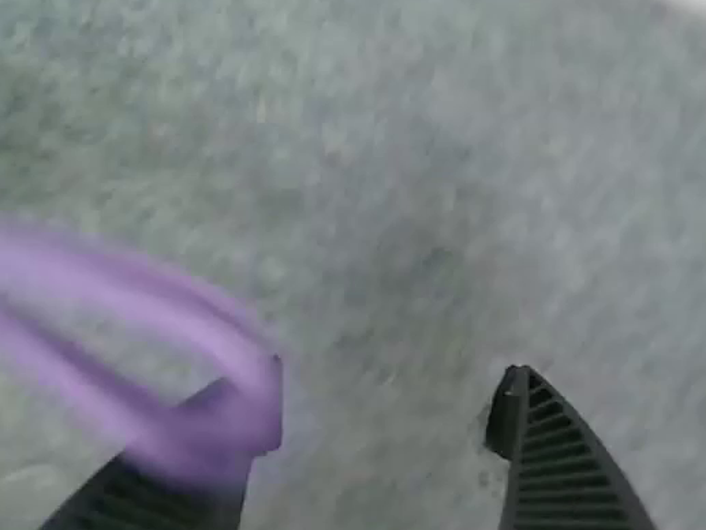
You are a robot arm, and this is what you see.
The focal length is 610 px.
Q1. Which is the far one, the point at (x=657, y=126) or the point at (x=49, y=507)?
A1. point at (x=657, y=126)

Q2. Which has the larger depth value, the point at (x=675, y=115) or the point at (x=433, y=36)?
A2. point at (x=675, y=115)

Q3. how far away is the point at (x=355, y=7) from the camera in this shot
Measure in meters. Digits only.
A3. 0.323

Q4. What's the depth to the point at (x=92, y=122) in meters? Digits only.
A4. 0.263

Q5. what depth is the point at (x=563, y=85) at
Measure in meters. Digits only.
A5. 0.361

